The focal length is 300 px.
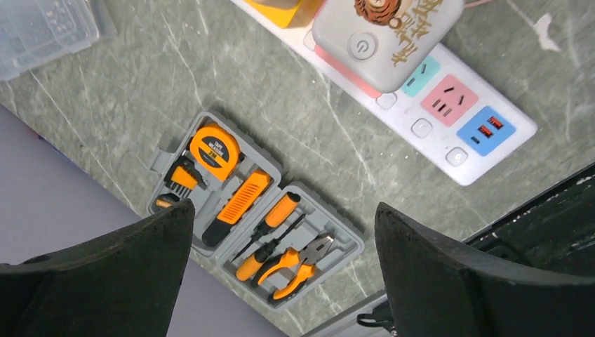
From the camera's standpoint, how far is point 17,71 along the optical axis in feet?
1.225

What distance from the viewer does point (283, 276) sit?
42.0 centimetres

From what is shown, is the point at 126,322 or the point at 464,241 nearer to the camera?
the point at 126,322

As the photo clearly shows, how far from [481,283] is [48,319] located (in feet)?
0.296

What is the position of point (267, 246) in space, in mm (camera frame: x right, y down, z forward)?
(-39, 103, 408)

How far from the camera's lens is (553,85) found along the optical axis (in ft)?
0.849

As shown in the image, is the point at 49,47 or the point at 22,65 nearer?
the point at 49,47

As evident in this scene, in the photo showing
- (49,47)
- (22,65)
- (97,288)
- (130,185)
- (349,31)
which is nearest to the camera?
(97,288)

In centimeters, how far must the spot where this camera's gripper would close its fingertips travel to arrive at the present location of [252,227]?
25.7

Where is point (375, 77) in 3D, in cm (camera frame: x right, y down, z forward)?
(4.0, -4.8, 15.6)

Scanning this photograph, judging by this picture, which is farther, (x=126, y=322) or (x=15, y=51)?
(x=15, y=51)

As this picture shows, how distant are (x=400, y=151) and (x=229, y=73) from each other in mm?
206

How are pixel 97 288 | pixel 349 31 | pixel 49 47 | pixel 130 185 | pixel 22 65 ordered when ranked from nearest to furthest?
pixel 97 288 → pixel 349 31 → pixel 49 47 → pixel 22 65 → pixel 130 185

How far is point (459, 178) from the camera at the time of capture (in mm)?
283

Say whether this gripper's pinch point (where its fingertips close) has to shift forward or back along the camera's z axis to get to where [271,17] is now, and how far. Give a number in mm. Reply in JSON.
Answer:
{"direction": "forward", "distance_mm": 62}

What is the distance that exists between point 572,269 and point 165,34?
50.9 centimetres

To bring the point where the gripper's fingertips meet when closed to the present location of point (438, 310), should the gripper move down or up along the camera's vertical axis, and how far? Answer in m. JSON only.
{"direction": "down", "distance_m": 0.020}

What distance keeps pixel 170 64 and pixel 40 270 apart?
339mm

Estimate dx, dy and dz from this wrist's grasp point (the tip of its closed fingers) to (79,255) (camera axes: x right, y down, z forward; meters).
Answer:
(-0.051, 0.005, -0.070)

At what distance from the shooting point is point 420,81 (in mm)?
259

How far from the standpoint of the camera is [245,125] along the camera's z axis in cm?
36.0

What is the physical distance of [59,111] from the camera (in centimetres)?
43.5

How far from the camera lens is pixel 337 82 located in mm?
280

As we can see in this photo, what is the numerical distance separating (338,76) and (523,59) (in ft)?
0.518

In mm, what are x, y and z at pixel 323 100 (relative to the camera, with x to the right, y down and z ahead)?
(29, -74, 321)

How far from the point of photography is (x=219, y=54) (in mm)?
331

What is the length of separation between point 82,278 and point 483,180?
34.1cm
